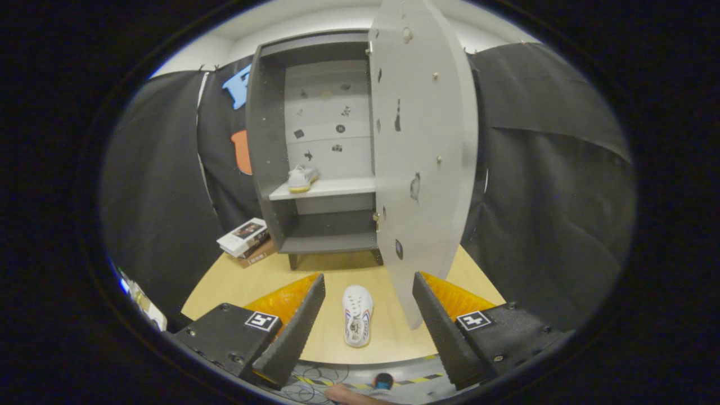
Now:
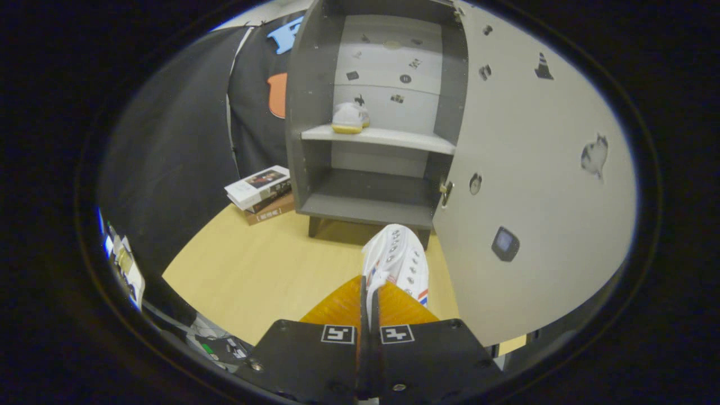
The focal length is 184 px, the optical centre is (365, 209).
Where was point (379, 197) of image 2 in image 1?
[335, 232]
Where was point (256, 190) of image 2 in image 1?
[243, 240]
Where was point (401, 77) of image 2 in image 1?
[337, 128]
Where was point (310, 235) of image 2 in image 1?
[292, 268]
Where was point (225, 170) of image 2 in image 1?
[212, 225]
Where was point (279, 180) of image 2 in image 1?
[259, 230]
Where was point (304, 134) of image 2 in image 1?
[270, 196]
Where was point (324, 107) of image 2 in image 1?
[282, 166]
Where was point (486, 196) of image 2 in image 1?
[389, 220]
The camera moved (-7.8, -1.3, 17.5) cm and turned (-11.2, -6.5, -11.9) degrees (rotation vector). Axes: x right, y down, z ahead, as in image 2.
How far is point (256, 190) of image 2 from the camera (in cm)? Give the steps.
Match in image 1: (243, 240)
Lens distortion: too large to triangulate
Estimated depth ≈ 55.2 cm
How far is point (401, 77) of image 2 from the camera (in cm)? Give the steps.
Match in image 1: (337, 128)
Lens distortion: too large to triangulate
Estimated depth ≈ 43.7 cm
